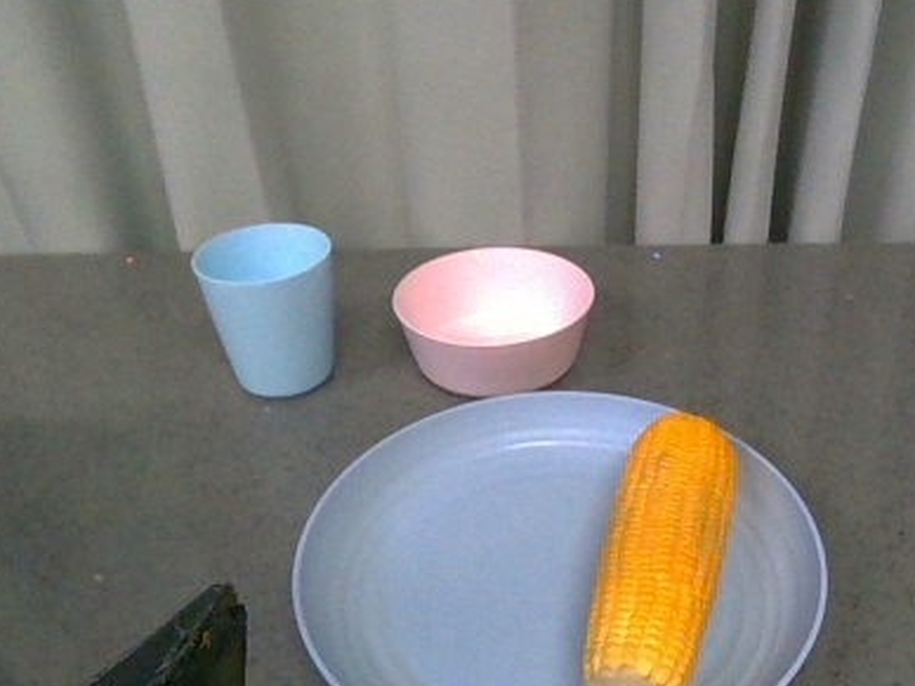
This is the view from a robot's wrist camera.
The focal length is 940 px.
Prompt: Looking at this frame, how far are the fingertips from the plate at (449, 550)? I need it in inches.
Response: around 13.5 inches

Prompt: Give the horizontal offset in the image from the fingertips to the ribbed yellow-orange corn. I need it in inches.
Response: right by 1.7 inches

Prompt: How far ahead of the fingertips is the ribbed yellow-orange corn, measured along the gripper's pointing direction? I need it in inches.
Response: around 9.6 inches

